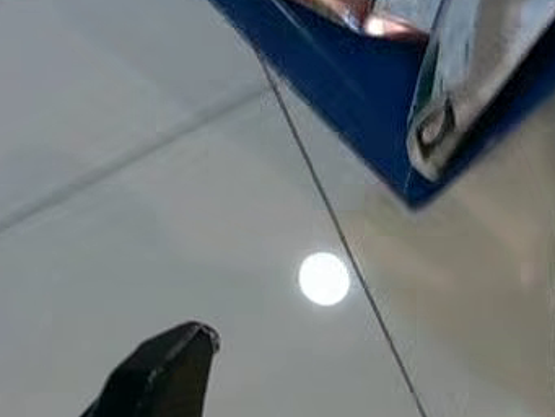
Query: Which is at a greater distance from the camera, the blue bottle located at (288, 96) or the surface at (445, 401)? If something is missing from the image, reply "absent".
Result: absent
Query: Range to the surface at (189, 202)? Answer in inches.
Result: 27.2
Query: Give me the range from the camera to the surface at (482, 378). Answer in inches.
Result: 24.0
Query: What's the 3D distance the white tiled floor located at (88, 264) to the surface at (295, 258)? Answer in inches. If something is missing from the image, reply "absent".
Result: 8.9
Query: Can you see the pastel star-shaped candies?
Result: no
